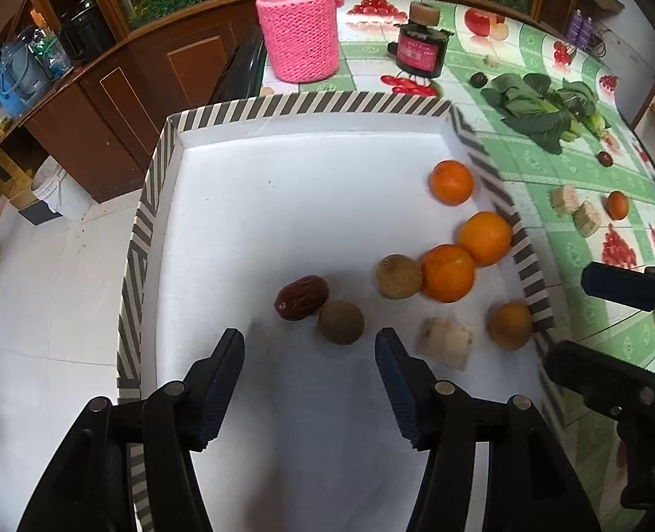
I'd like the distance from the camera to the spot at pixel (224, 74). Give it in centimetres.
It's 28.3 cm away.
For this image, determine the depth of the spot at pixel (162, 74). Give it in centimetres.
The depth is 78.3 cm.
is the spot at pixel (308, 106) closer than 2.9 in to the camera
No
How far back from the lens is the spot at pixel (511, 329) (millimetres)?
It's roughly 128 mm from the lens.
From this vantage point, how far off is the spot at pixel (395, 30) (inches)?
About 11.5 in.
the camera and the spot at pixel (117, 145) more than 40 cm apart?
Yes
